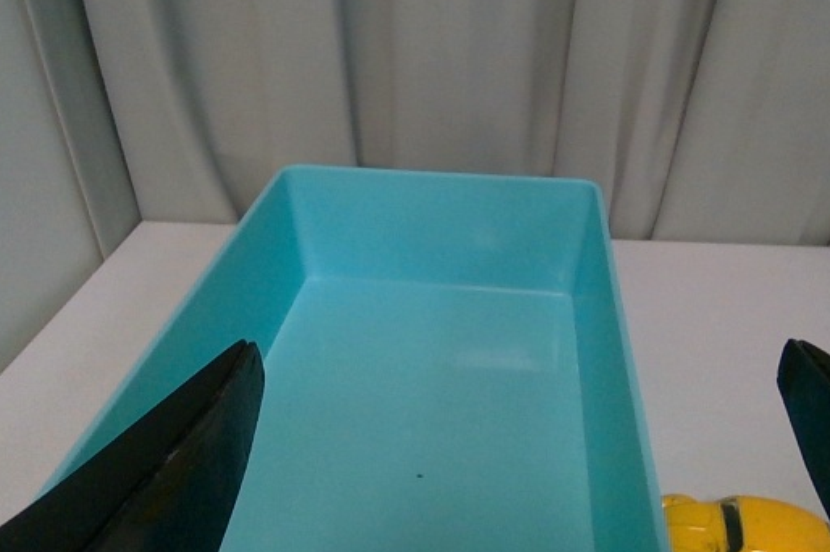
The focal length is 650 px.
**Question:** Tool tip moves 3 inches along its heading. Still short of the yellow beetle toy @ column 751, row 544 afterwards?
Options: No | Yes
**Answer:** Yes

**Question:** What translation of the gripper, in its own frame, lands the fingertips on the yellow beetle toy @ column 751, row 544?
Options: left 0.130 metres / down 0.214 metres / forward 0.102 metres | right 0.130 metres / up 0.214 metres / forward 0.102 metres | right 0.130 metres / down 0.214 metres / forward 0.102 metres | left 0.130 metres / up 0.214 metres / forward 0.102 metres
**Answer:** right 0.130 metres / down 0.214 metres / forward 0.102 metres

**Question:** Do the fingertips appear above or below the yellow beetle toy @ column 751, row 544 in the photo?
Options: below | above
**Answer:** above

